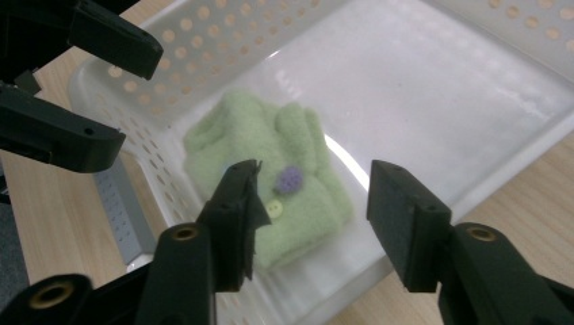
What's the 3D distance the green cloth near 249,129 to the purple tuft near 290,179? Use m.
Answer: about 0.037 m
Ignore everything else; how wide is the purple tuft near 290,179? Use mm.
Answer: about 14 mm
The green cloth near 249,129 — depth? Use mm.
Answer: about 170 mm
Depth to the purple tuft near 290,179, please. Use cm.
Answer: about 16.8 cm
